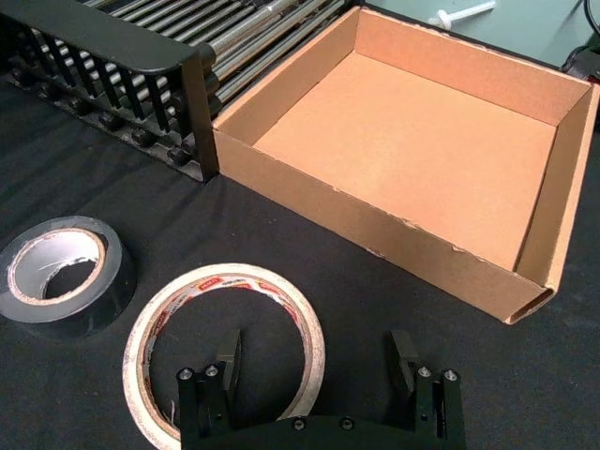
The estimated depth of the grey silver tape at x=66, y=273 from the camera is 201 mm.
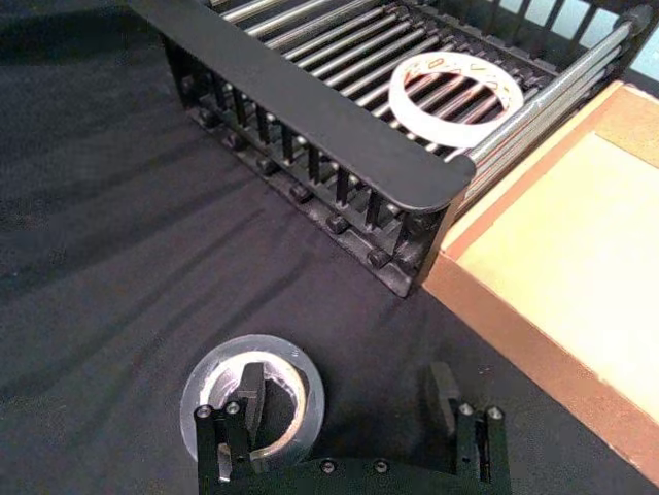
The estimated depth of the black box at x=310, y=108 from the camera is 174 mm.
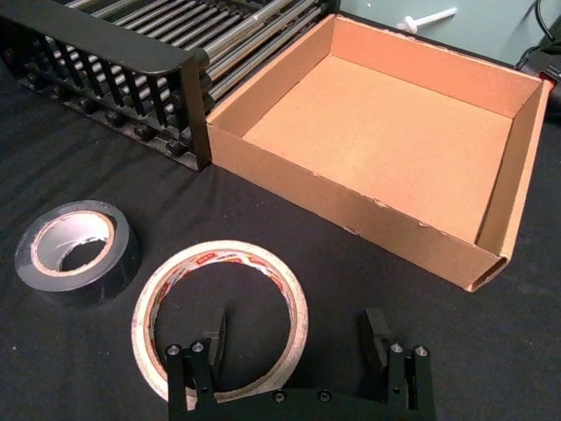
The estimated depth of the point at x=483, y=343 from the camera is 188 mm.
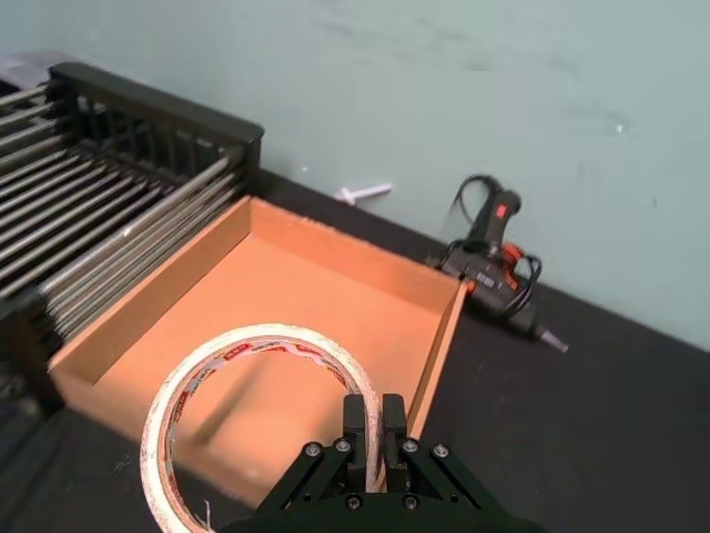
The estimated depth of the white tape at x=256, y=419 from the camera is 273 mm.
